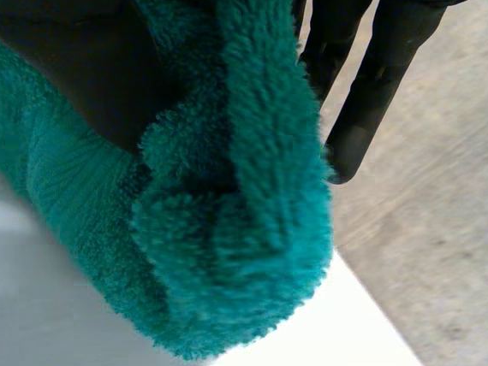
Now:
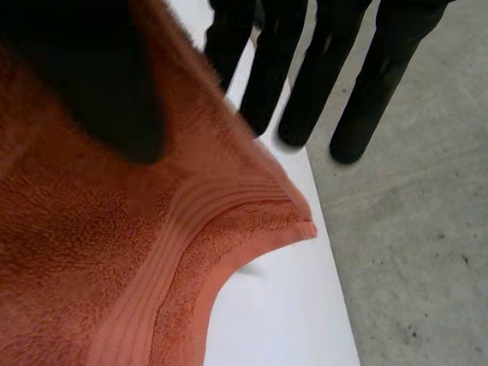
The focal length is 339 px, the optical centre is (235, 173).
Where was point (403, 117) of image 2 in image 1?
[370, 151]
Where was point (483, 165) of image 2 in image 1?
[448, 175]
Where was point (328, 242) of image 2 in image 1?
[355, 277]
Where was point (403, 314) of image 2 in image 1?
[440, 316]
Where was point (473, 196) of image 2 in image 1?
[451, 202]
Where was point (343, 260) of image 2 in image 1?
[373, 288]
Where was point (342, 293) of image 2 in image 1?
[385, 316]
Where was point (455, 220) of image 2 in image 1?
[446, 225]
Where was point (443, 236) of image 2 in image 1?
[443, 242]
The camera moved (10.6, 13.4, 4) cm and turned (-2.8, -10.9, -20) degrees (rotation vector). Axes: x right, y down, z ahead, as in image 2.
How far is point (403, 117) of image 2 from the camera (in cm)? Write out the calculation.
Same point in image 1: (370, 151)
Lens distortion: small
Without the rotation = (370, 151) rotated by (2.8, 10.9, 20) degrees = (453, 196)
Shift in y = 196 - 117 = 79 px
Pixels from centre = 196 - 173 = 23 px
Depth = (focal length * move down - pixels from centre * move ahead) / shift = (339 * 13.4 - 23 * 4) / 79 = (4542.6 - 92) / 79 = 4450.6 / 79 = 56.3 cm
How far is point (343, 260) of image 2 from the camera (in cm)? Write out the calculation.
Same point in image 1: (373, 288)
Lens distortion: small
Without the rotation = (373, 288) rotated by (2.8, 10.9, 20) degrees = (400, 334)
Shift in y = 334 - 260 = 74 px
Pixels from centre = 334 - 173 = 161 px
Depth = (focal length * move down - pixels from centre * move ahead) / shift = (339 * 13.4 - 161 * 4) / 74 = (4542.6 - 644) / 74 = 3898.6 / 74 = 52.7 cm
